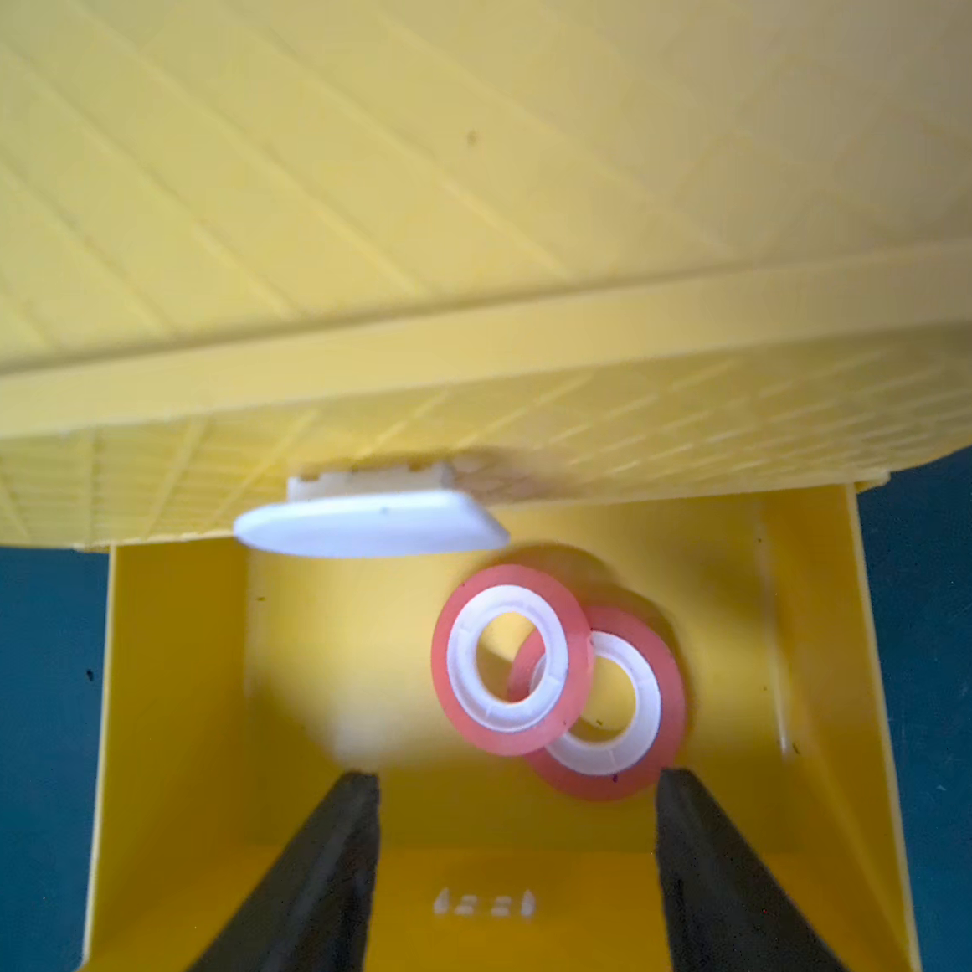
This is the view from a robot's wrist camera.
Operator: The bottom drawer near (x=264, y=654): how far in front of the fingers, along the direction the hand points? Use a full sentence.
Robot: The axial distance from the jaws to the bottom drawer near (x=264, y=654) is 8.9 centimeters.
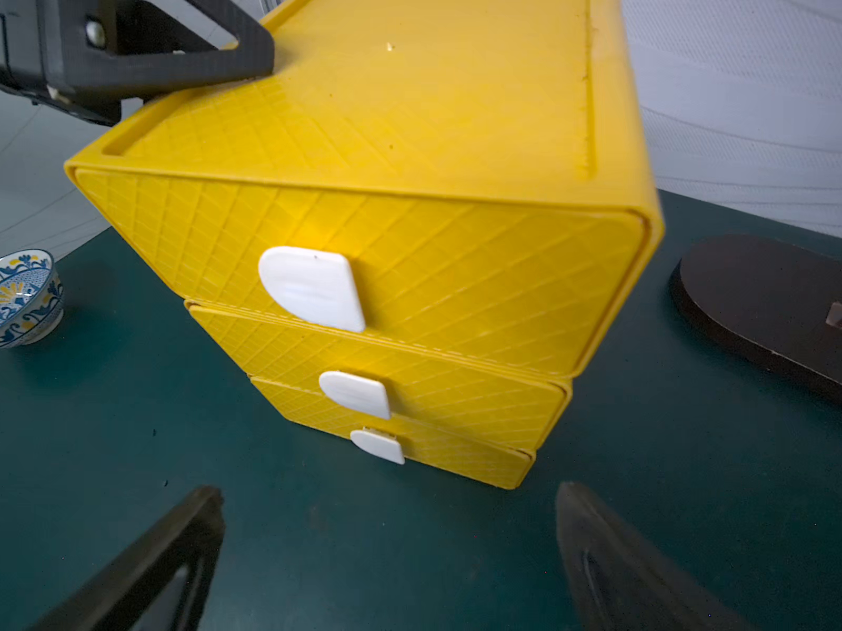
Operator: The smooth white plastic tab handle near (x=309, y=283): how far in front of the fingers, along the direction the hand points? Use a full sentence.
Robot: The axial distance from the jaws to the smooth white plastic tab handle near (x=309, y=283) is 5.6 centimeters.
